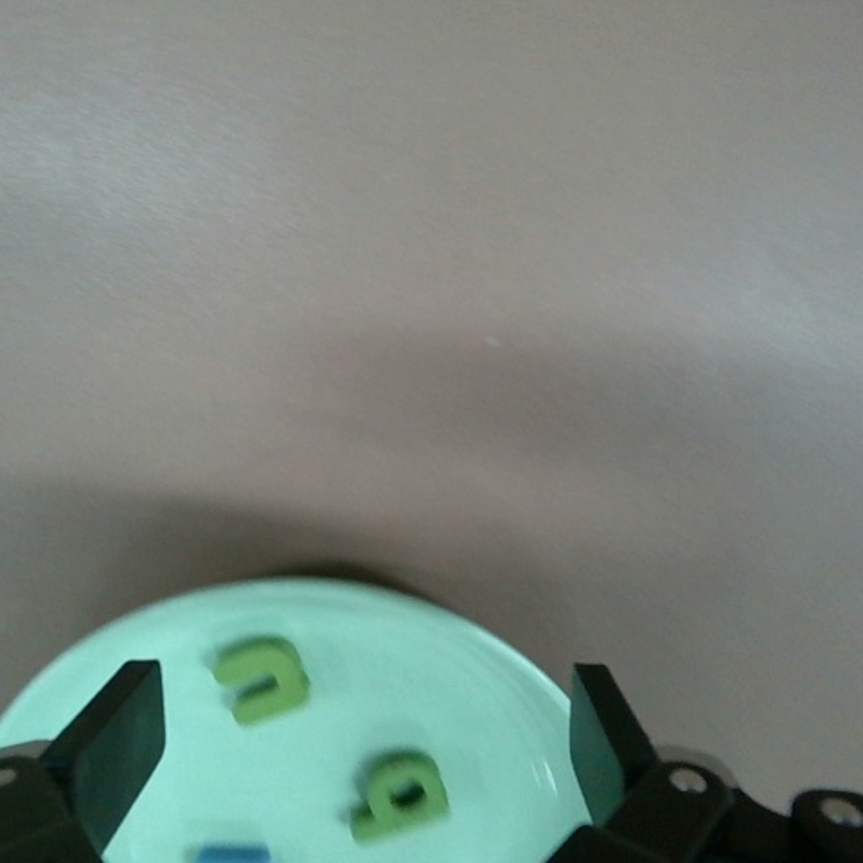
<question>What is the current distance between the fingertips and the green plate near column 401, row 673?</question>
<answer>roughly 56 mm</answer>
